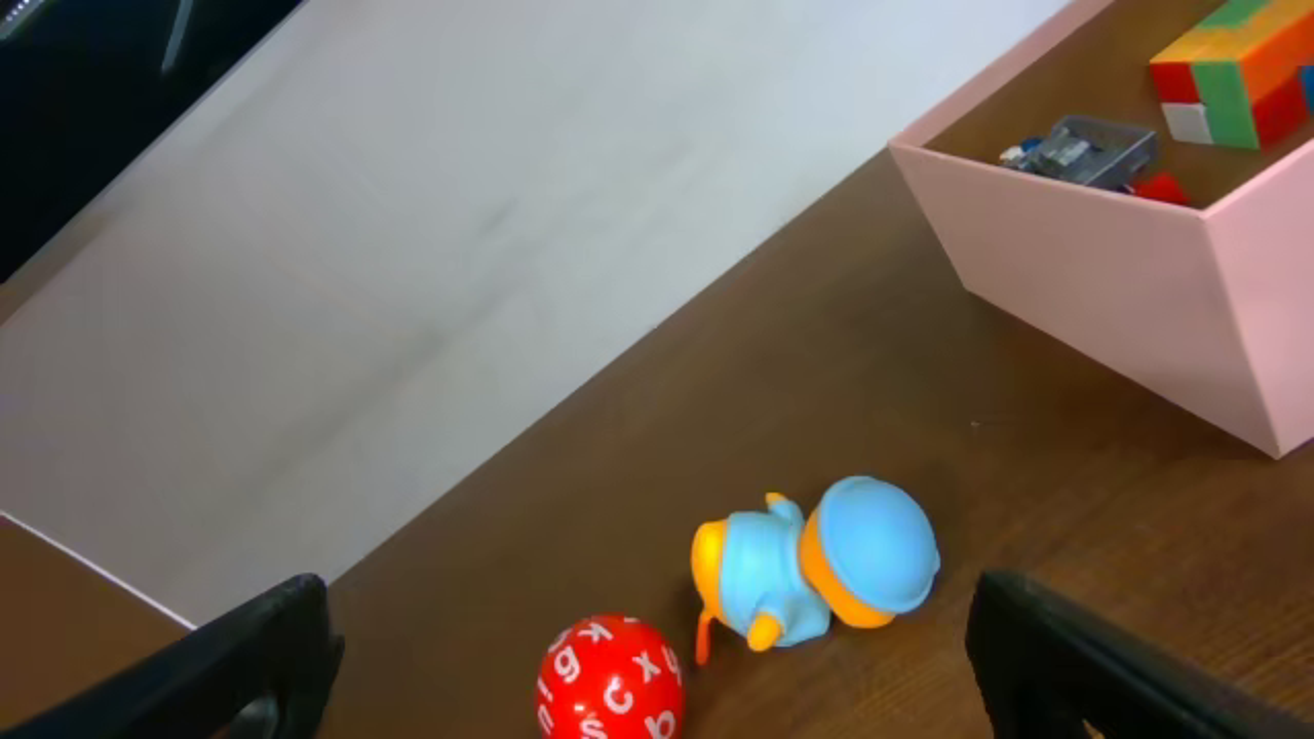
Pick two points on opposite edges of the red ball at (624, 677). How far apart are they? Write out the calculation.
True size ≈ 5.9 cm
Endpoints: (538, 677), (680, 677)
Size in pixels = 680 - 538 = 142 px
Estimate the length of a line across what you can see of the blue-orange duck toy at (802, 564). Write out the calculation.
True size ≈ 10.1 cm
Endpoints: (697, 587), (932, 536)
Size in pixels = √((932 - 697)² + (587 - 536)²) = 240 px
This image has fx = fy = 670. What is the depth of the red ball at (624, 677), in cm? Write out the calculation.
Depth = focal length · true size / size in pixels = 670 · 5.9 / 142 = 27.8 cm
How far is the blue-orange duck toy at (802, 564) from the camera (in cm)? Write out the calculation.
Depth = focal length · true size / size in pixels = 670 · 10.1 / 240 = 28.2 cm
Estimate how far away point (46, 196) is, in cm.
52.7
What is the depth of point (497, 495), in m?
0.591
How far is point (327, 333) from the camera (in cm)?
59.3
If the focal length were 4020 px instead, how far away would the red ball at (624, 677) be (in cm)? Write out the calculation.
Depth = focal length · true size / size in pixels = 4020 · 5.9 / 142 = 167.0 cm
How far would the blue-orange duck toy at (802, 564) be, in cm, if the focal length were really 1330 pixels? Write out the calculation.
Depth = focal length · true size / size in pixels = 1330 · 10.1 / 240 = 56.0 cm
